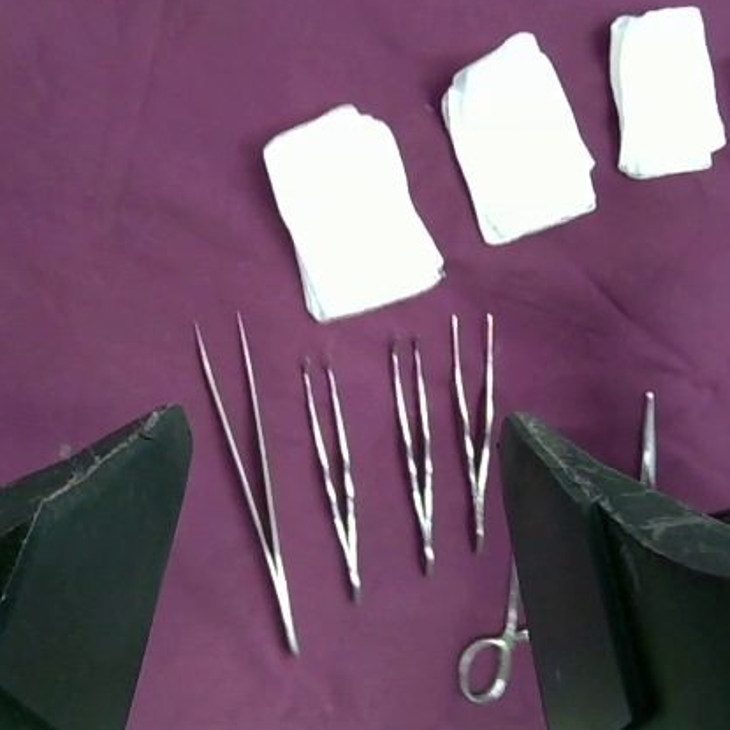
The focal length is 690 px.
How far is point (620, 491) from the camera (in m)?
0.096
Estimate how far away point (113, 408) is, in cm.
23.6
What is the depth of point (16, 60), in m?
0.217
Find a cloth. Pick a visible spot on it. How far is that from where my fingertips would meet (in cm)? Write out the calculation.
Where the fingertips would meet: at (339, 425), depth ≈ 14.9 cm
Cloth: at (525, 157), depth ≈ 28.0 cm
Forward = object depth - fingertip depth = 28.0 - 14.9 = 13.1 cm
Right of the fingertips ≈ 7.0 cm
Down from the fingertips ≈ -9.4 cm
Straight-line distance = sqrt(forward^2 + right^2 + down^2) = sqrt(13.1^2 + 7.0^2 + (-9.4)^2) = 17.6 cm
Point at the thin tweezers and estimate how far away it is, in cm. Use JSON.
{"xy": [477, 463], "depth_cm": 29.3}
